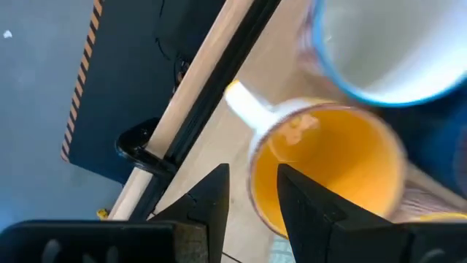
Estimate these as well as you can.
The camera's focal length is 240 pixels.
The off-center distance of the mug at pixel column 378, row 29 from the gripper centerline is 0.112 metres right.
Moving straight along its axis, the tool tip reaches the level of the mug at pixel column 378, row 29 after 0.122 metres.
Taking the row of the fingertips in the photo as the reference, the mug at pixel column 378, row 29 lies above it.
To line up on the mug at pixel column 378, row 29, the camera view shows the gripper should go up.
